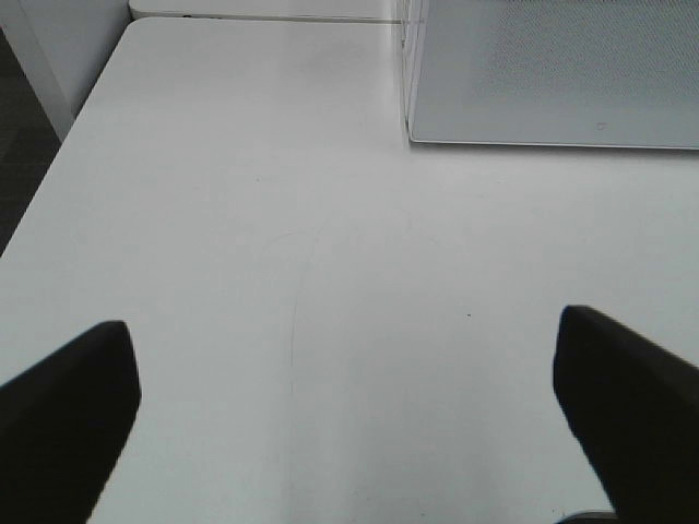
point (311, 469) distance from lens - 34.2 cm.
lens-to-point (425, 489) distance - 33.6 cm.
deeper of point (173, 247) and point (210, 152) - Point (210, 152).
point (570, 416) depth - 11.7 cm.
